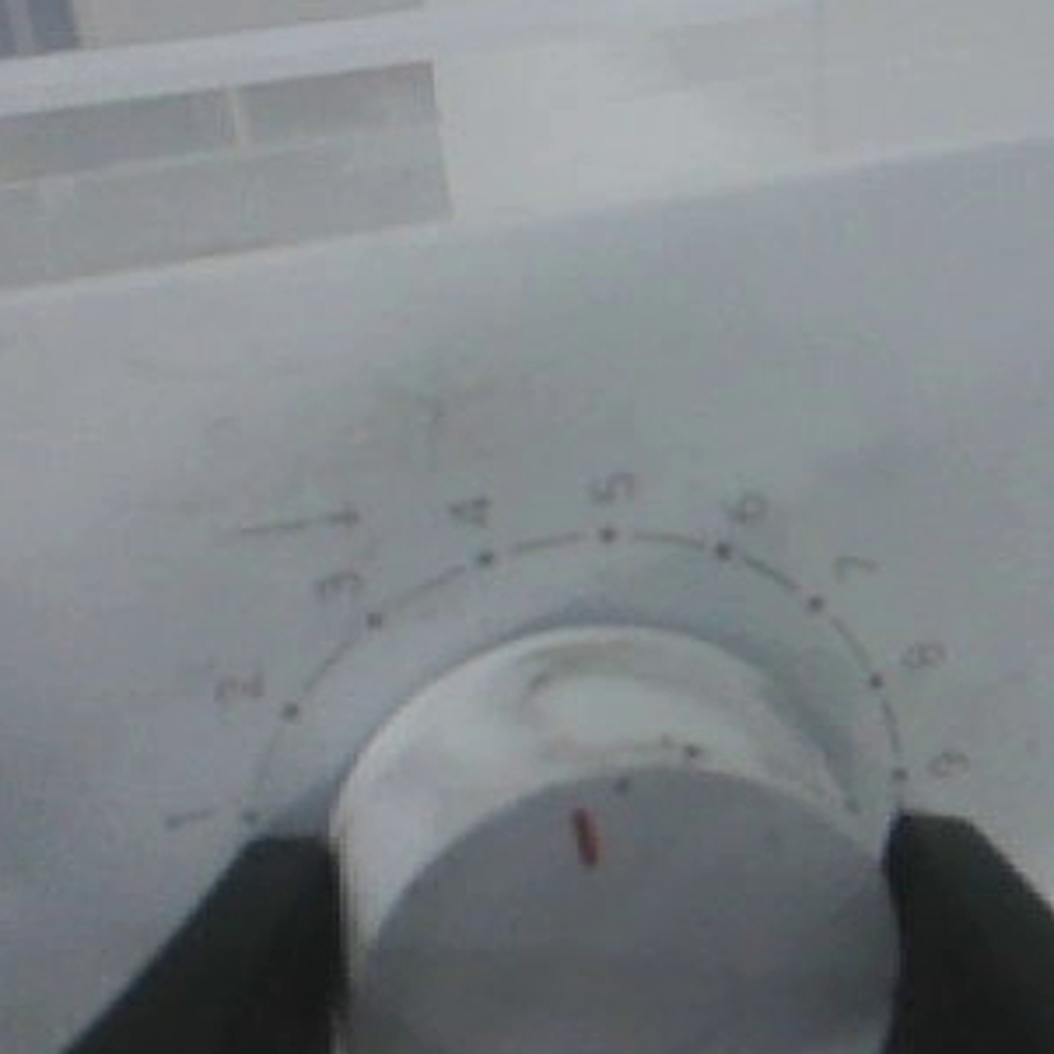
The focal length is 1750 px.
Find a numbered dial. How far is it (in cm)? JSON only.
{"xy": [621, 1010], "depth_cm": 10.7}
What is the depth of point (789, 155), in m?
0.11
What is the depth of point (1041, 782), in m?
0.13
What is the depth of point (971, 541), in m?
0.12
